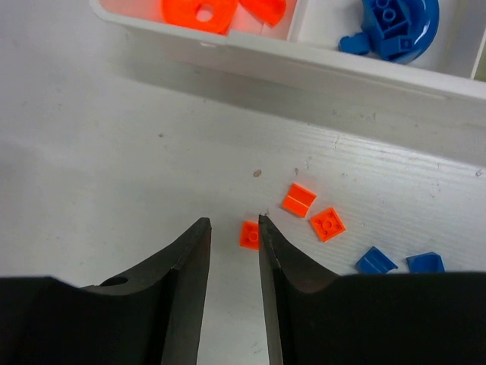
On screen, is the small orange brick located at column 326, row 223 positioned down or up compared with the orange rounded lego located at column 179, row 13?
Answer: down
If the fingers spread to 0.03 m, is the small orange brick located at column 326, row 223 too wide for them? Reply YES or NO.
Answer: NO
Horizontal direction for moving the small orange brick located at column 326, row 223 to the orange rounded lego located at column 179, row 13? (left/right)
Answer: left
